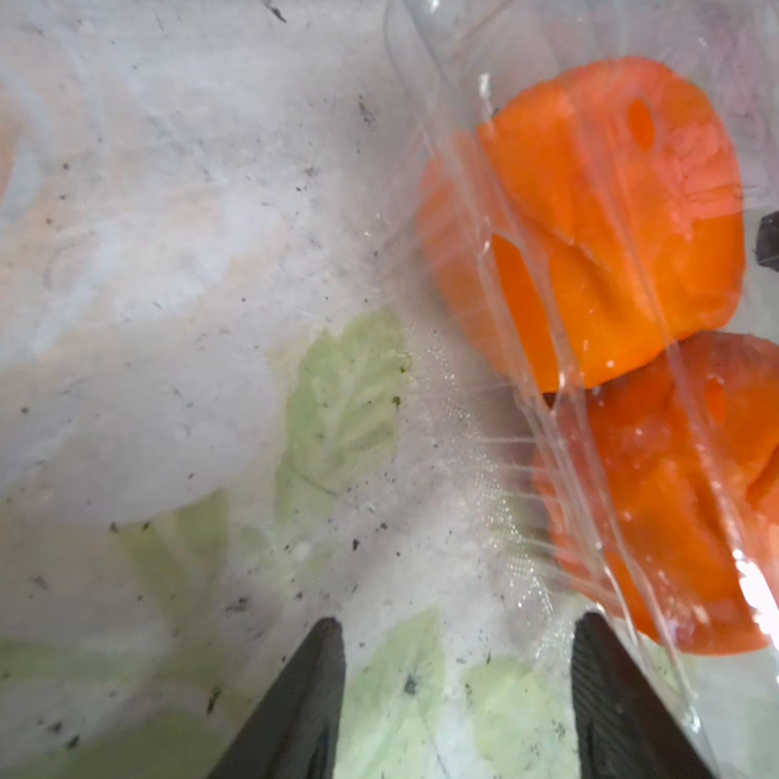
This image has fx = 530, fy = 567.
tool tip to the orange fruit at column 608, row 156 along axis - 6.0 centimeters.
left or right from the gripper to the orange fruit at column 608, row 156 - Right.
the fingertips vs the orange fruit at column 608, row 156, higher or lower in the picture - Lower.
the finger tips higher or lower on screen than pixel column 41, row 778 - Higher.
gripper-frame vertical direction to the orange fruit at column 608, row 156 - Up.
